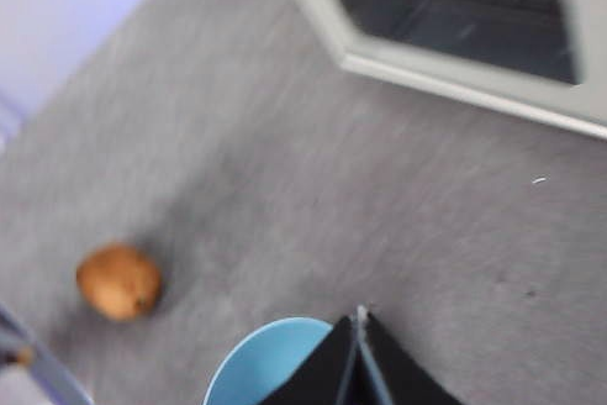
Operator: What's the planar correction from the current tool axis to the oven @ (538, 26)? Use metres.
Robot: Right: 0.113 metres and up: 0.059 metres
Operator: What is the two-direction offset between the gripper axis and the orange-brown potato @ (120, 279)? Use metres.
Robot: Left: 0.212 metres and down: 0.153 metres
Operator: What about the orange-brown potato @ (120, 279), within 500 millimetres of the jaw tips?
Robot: Yes
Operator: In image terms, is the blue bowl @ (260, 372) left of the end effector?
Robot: Yes
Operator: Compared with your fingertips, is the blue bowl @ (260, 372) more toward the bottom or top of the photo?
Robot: Bottom
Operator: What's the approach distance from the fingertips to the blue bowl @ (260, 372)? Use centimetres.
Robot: Approximately 22.2 centimetres
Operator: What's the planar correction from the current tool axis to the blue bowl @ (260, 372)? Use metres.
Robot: Left: 0.073 metres and down: 0.177 metres
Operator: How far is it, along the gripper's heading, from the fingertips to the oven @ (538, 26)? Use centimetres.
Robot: Approximately 26.3 centimetres
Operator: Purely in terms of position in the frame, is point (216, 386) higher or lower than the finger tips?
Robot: Lower
